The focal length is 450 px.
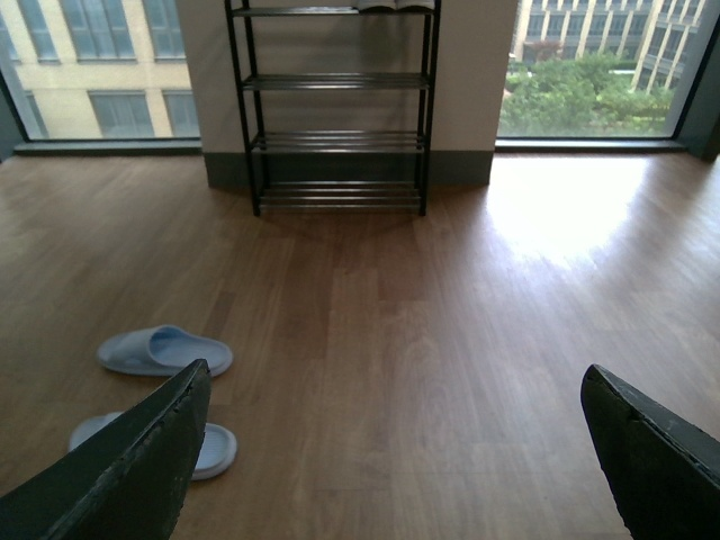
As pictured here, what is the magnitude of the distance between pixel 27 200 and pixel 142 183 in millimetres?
352

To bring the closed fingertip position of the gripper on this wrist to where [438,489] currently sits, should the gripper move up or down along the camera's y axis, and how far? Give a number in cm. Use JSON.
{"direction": "down", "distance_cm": 27.7}

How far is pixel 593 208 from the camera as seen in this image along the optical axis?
139.2 centimetres

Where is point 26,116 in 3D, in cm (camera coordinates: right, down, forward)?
(-136.4, -65.0, 181.2)

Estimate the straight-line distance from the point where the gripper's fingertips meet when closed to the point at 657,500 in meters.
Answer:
0.052

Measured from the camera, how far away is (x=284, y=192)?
1474 mm

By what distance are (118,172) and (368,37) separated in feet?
3.443

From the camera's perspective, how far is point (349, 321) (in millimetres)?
927

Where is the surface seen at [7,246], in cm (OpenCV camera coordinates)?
(-95.3, -7.7, 119.7)

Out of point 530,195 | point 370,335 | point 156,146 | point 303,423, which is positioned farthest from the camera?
point 156,146

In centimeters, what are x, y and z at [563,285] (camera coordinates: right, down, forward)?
(47.2, 2.3, 104.1)

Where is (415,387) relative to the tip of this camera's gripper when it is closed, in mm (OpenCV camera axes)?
(88, 172, 676)

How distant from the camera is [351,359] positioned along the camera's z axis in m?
0.834

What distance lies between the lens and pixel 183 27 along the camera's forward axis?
1.289m

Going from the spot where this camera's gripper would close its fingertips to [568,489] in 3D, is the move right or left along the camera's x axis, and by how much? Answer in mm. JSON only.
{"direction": "right", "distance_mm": 283}

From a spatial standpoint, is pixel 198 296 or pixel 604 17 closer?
pixel 198 296

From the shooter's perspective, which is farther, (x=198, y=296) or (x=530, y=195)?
(x=530, y=195)

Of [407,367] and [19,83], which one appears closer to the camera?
[407,367]

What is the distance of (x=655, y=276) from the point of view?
3.523 feet

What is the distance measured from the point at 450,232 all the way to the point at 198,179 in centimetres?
93.6

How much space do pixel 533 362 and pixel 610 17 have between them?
5.352 feet

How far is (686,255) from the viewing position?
3.792 feet

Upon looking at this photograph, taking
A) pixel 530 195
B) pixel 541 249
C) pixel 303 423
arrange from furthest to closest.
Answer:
pixel 530 195 → pixel 541 249 → pixel 303 423

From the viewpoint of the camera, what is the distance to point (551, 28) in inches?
69.23

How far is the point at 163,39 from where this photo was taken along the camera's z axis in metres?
1.693

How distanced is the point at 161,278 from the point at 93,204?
579mm

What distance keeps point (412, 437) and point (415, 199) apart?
2.946 feet
